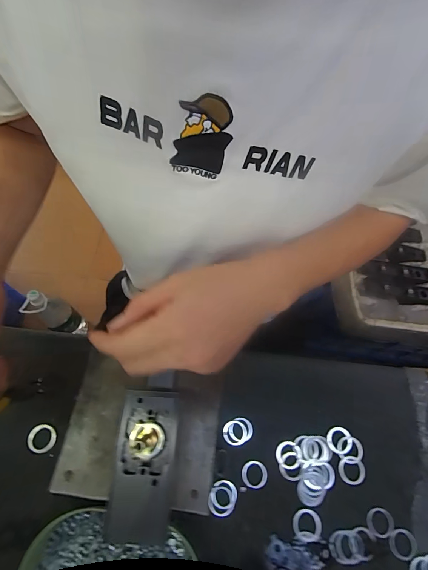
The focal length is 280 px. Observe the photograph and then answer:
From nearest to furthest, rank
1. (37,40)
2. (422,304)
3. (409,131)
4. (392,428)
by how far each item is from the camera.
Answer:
(37,40)
(409,131)
(392,428)
(422,304)

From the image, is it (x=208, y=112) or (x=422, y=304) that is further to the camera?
(x=422, y=304)

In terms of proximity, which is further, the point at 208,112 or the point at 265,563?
the point at 265,563

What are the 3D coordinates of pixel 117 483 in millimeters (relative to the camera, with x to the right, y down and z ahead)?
(-74, 153, 215)

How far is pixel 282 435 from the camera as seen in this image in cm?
30.4

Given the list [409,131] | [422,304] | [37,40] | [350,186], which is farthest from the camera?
[422,304]

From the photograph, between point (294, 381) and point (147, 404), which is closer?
point (147, 404)

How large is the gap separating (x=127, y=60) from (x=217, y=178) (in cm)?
9.2

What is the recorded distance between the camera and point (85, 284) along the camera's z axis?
101.9 centimetres

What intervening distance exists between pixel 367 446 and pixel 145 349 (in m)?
0.267

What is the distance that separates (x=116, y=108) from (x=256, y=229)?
0.150m

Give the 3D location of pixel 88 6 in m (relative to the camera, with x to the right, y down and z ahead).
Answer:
(-0.068, -0.152, 0.152)

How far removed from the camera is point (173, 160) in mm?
210

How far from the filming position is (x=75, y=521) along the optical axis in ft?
0.828

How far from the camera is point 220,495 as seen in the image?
27.8cm

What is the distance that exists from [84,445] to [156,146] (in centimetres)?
27.8

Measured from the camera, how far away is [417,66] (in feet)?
0.556

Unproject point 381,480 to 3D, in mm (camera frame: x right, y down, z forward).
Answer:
(174, 204, 291)

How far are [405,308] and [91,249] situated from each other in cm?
97.8

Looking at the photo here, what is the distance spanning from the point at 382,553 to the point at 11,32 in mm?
518

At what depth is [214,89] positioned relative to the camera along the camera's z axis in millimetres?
170

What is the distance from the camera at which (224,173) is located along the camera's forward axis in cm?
21.8

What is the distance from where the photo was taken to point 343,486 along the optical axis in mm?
288
